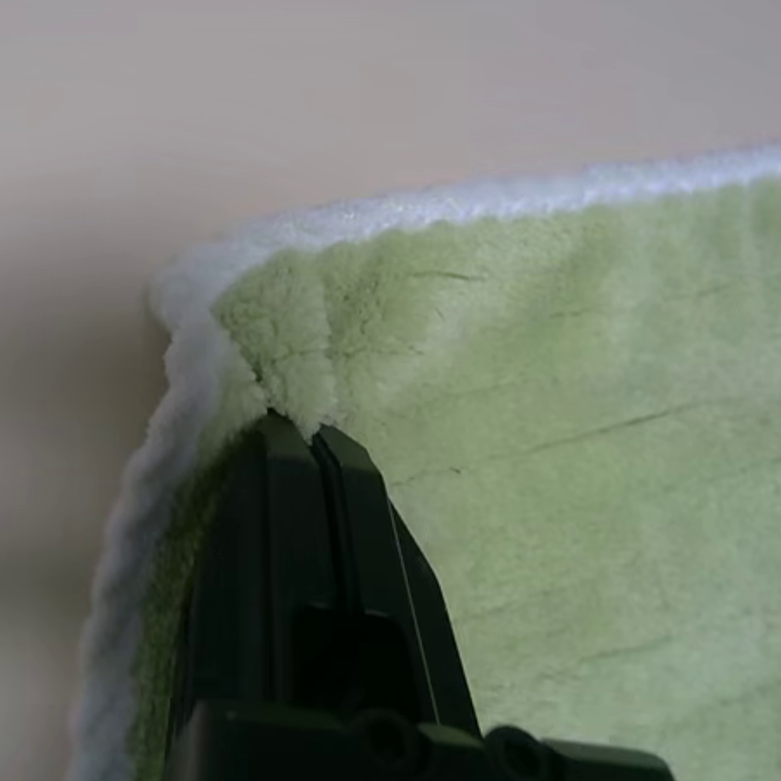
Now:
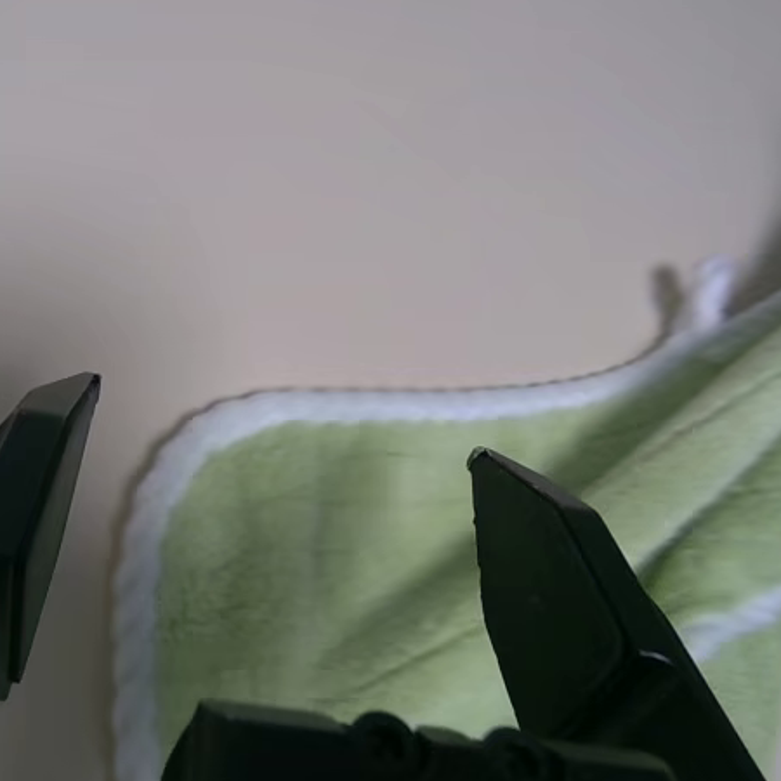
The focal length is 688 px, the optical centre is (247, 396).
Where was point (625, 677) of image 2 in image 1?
on the gripper
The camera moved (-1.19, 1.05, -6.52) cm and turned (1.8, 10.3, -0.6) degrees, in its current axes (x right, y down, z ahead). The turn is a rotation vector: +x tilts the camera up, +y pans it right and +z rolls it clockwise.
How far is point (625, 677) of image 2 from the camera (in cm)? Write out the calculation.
Match in image 1: it moves with the camera, so can't triangulate
Depth: about 8.0 cm
